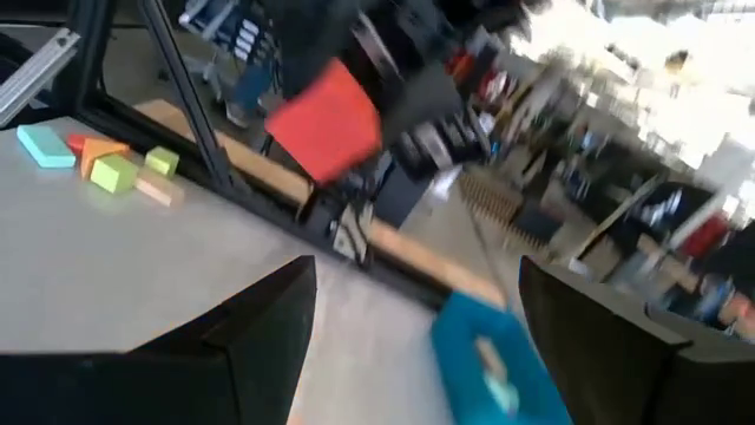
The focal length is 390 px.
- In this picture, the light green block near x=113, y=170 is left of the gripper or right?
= left
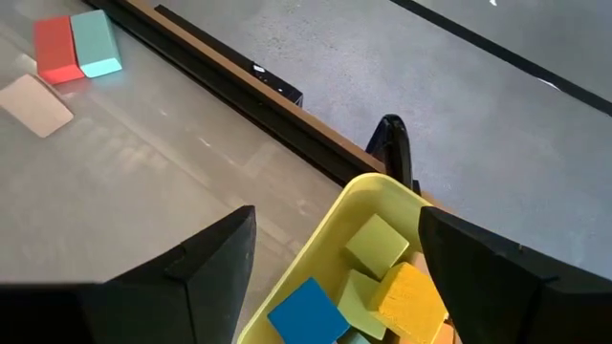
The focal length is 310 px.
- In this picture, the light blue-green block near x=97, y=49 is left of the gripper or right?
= left
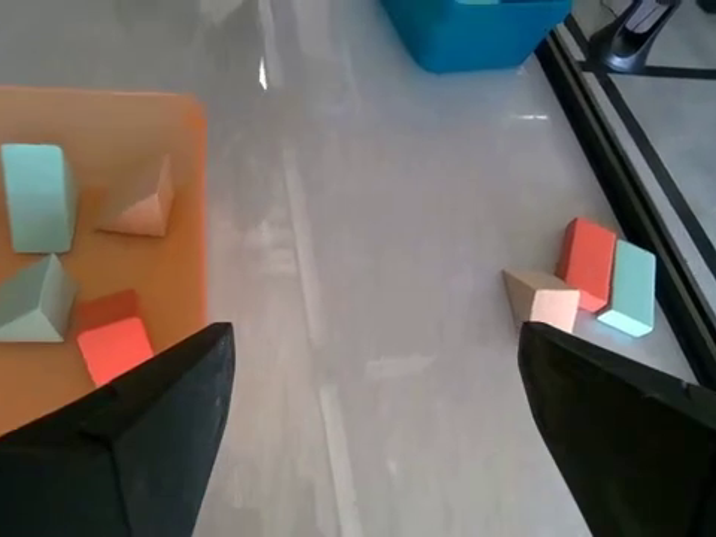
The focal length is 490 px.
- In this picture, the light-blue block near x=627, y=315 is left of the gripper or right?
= right
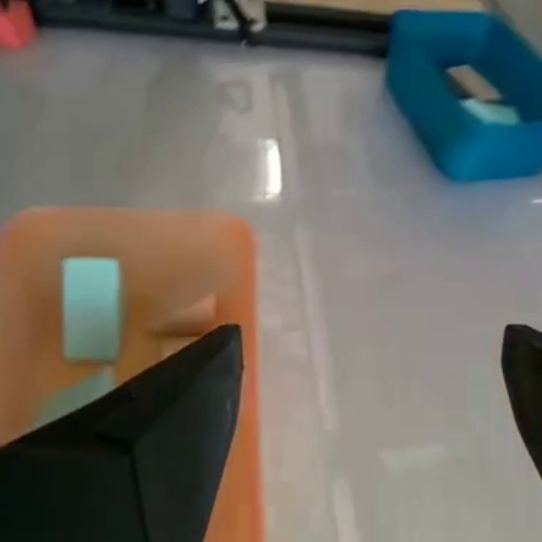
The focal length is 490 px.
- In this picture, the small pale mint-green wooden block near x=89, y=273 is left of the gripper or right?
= left
